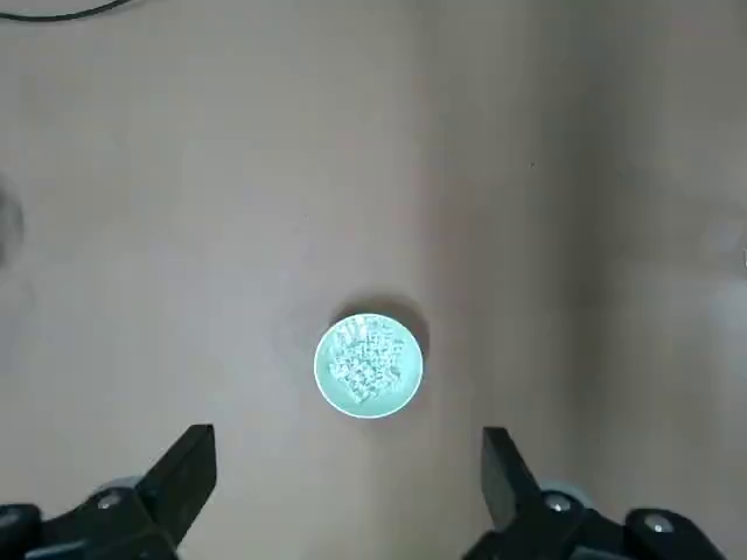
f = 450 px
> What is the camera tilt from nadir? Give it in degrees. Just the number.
7
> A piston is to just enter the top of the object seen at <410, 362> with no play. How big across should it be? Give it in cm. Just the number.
12.8
